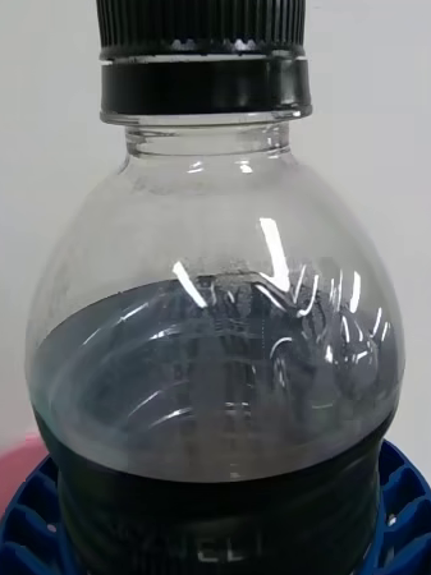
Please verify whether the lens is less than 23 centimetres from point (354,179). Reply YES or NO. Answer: NO.
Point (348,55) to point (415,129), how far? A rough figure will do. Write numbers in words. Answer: Eleven centimetres.
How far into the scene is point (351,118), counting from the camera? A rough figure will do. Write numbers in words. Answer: Thirty-nine centimetres.
